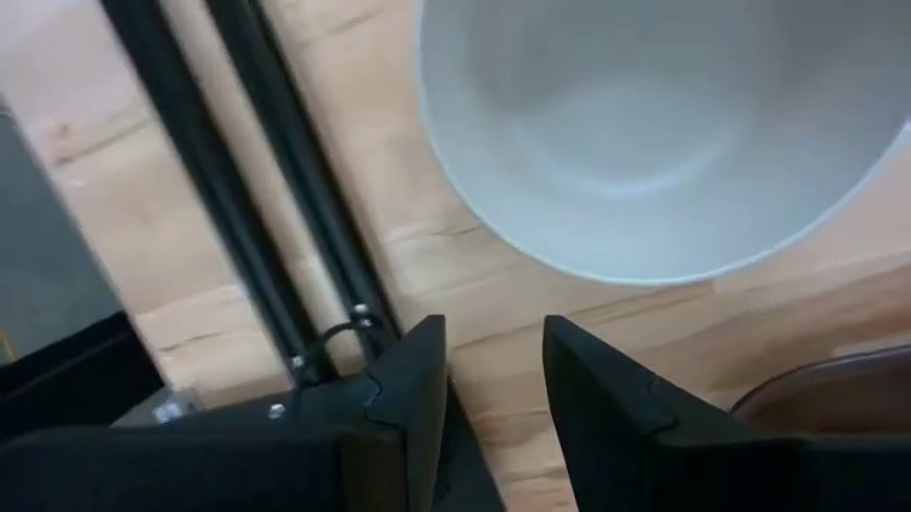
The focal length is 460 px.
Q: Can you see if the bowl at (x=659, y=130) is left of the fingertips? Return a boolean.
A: False
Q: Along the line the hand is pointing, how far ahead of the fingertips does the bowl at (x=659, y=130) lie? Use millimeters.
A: 141
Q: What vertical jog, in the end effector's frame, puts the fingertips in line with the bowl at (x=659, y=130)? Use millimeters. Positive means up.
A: 38
